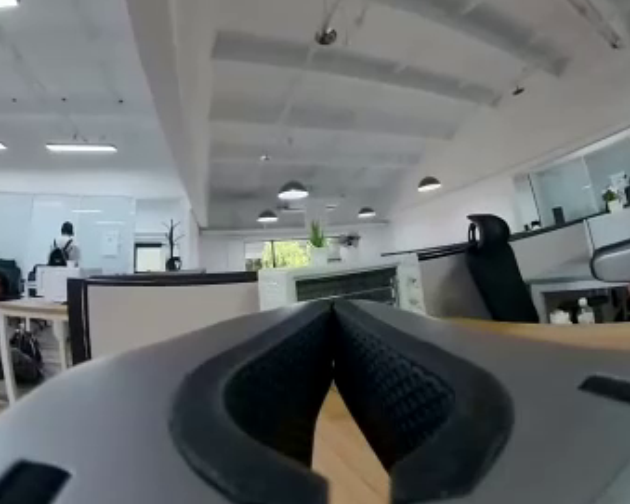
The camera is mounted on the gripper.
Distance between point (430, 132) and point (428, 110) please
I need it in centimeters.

They're about 60.0 cm apart.

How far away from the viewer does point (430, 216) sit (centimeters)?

It's 624.1 cm away.

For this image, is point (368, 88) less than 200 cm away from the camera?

No.

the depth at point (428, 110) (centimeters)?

Around 463.5 cm.

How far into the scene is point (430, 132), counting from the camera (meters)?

5.140 m from the camera.

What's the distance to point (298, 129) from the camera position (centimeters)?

Maybe 471.5 cm.

